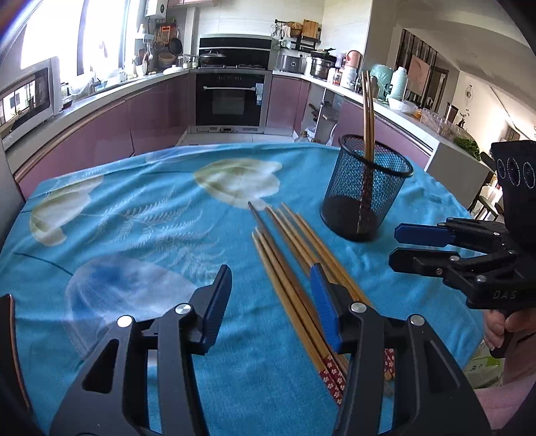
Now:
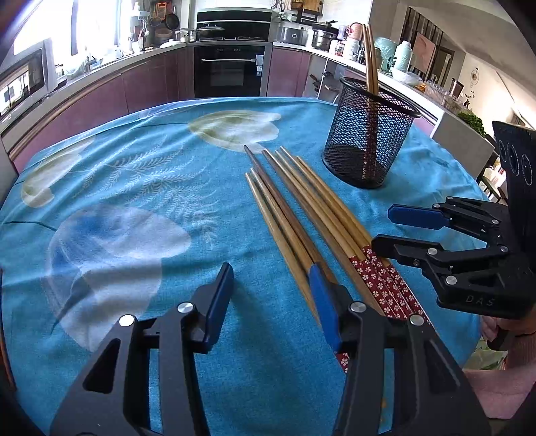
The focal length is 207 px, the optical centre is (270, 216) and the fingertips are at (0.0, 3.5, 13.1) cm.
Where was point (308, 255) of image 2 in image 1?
[307, 312]
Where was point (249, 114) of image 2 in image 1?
[252, 164]
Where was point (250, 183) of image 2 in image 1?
[255, 243]
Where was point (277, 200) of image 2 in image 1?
[279, 260]
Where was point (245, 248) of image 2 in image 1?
[253, 305]
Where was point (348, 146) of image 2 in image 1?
[345, 199]
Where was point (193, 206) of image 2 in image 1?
[204, 265]
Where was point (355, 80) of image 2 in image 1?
[353, 136]
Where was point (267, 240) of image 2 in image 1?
[271, 298]
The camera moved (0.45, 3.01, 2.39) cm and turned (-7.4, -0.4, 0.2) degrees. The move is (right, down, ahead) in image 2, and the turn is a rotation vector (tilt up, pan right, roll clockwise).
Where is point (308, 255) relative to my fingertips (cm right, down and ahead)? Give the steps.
In image 1: (307, 312)
Lens distortion: too large to triangulate
Estimated depth ≈ 14.1 cm
Right of the camera = (x - centre x) · depth / focal length = (308 - 270) · 14.1 / 207 = 2.6 cm
Down from the camera = (y - centre y) · depth / focal length = (255 - 216) · 14.1 / 207 = 2.7 cm
Offset = (right, down, depth) - fingertips = (2.6, 2.7, 14.1) - (0.0, 3.5, 13.1) = (2.6, -0.8, 1.0) cm
Is that point where the fingertips would close? maybe
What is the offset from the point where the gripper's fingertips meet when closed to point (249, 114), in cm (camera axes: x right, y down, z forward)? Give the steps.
In image 1: (252, 164)
Lens distortion: too large to triangulate
Estimated depth ≈ 28.3 cm
Right of the camera ≈ -3.1 cm
Down from the camera ≈ -15.3 cm
Offset = (right, down, depth) - fingertips = (-3.1, -15.3, 28.3) - (0.0, 3.5, 13.1) = (-3.1, -18.8, 15.2) cm
Is that point where the fingertips would close? no
